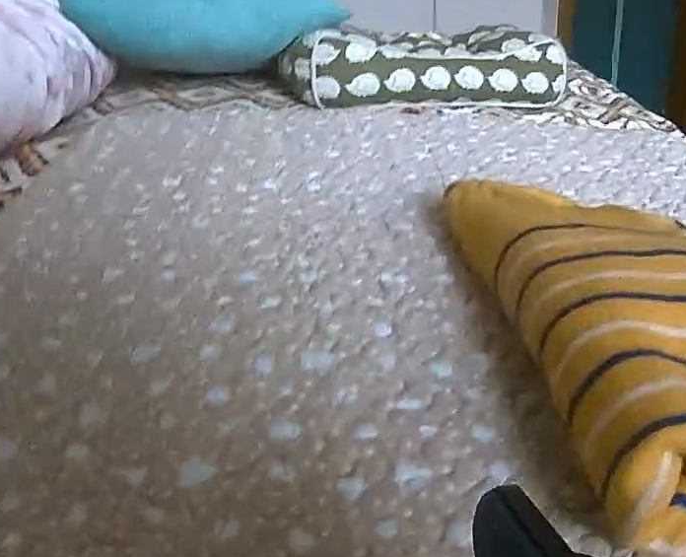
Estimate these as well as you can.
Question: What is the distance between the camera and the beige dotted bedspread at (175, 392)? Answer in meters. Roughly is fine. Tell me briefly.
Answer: The camera is separated from the beige dotted bedspread at (175, 392) by 0.31 m.

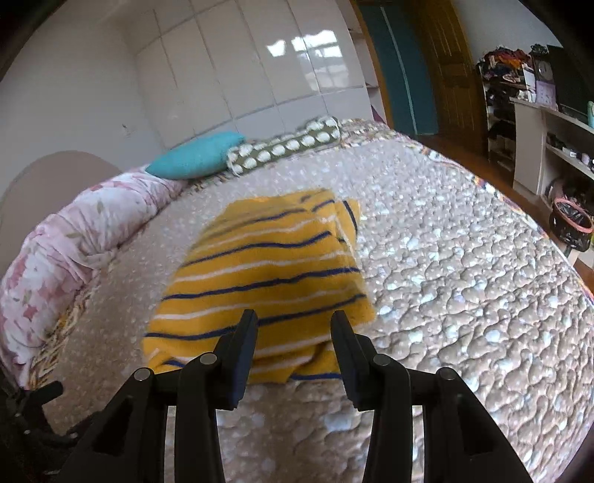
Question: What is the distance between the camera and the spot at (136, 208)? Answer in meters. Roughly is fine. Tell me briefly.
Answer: The camera is separated from the spot at (136, 208) by 0.67 m.

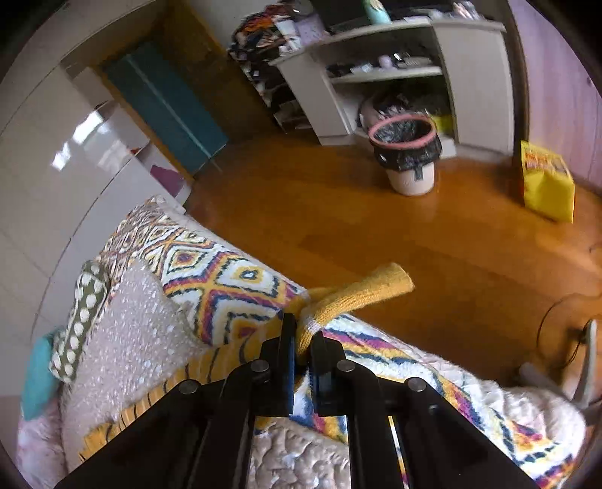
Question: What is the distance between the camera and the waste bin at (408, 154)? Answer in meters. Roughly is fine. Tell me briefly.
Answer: The camera is separated from the waste bin at (408, 154) by 0.68 m.

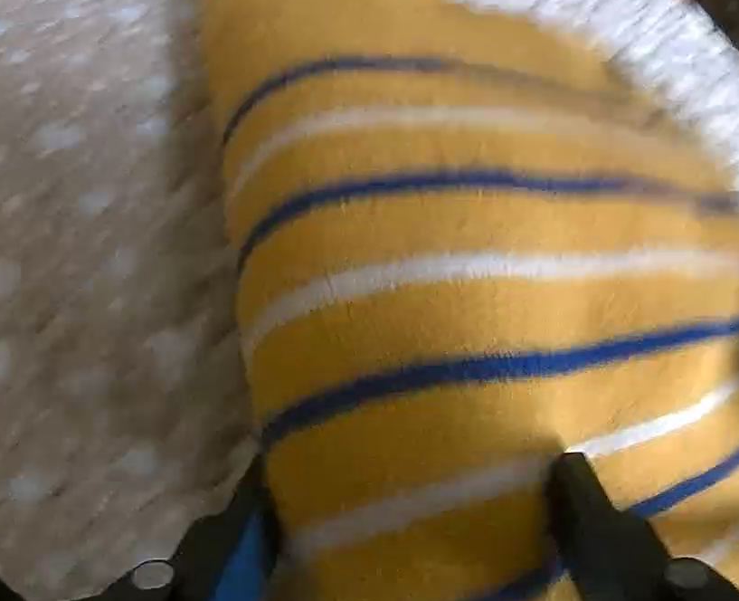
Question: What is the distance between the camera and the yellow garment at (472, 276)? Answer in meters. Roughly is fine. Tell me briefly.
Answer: The camera is separated from the yellow garment at (472, 276) by 0.11 m.

